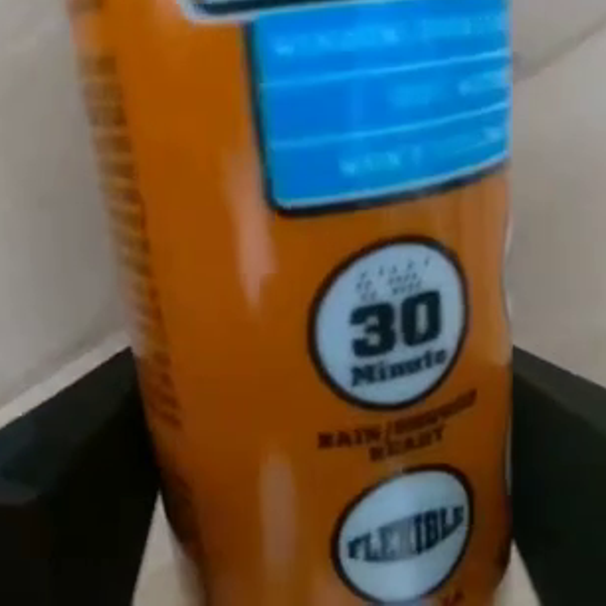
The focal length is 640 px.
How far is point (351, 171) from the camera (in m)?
0.063
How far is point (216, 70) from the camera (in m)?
0.061
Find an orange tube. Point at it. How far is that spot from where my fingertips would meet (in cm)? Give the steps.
Where the fingertips would meet: pixel (324, 368), depth ≈ 11.0 cm
Orange tube: pixel (292, 28), depth ≈ 5.9 cm
Forward = object depth − fingertip depth = 5.9 − 11.0 = -5.1 cm
Right of the fingertips ≈ -0.8 cm
Down from the fingertips ≈ -4.0 cm
Straight-line distance = √(forward² + right² + down²) = √((-5.1)² + (-0.8)² + (-4.0)²) = 6.5 cm
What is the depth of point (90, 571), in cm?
6.8
